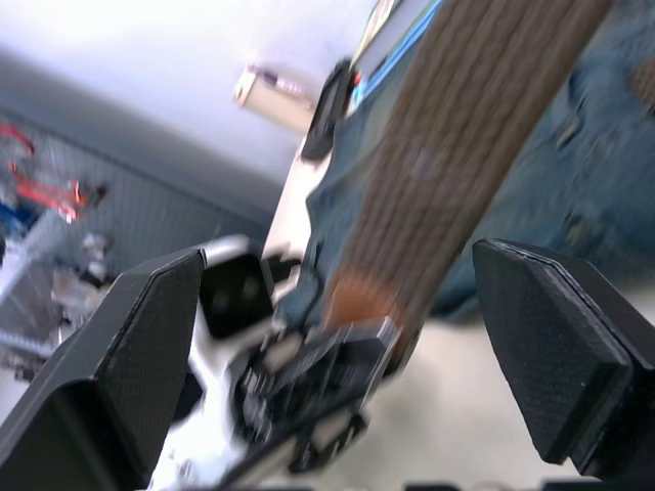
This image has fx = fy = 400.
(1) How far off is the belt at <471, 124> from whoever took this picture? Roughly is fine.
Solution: 11 cm
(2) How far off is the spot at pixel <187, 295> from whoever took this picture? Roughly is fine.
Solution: 9 cm
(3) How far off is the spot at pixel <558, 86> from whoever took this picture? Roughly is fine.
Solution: 10 cm
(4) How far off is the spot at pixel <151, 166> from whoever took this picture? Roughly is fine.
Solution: 98 cm
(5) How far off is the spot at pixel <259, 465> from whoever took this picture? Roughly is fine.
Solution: 16 cm
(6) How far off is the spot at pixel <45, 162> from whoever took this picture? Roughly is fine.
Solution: 101 cm
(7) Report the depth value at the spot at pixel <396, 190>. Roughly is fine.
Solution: 12 cm
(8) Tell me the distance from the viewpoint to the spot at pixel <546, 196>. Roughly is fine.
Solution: 20 cm
